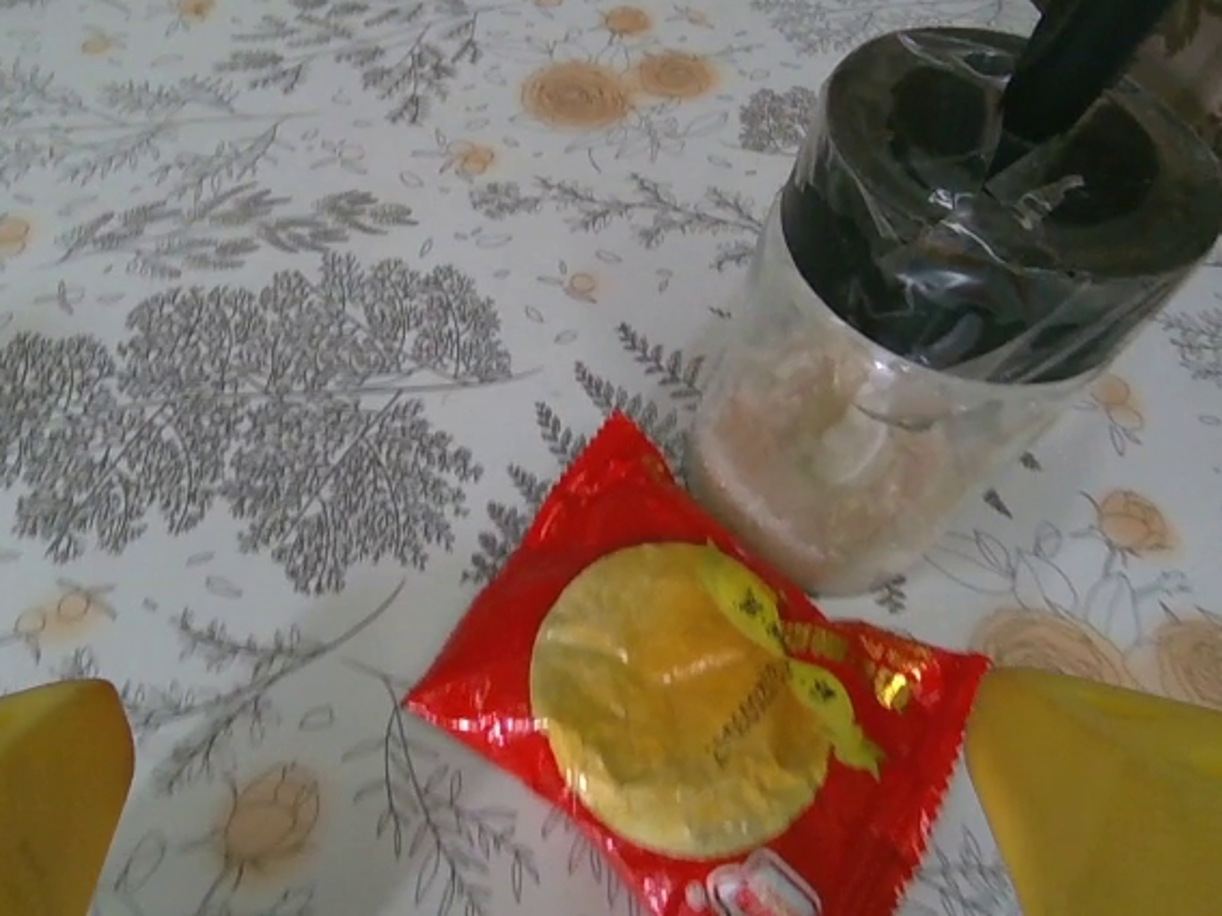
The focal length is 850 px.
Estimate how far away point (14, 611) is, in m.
0.19
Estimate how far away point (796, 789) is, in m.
0.15
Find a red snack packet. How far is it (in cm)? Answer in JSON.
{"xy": [751, 748], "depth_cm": 15.9}
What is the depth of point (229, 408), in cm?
22.3
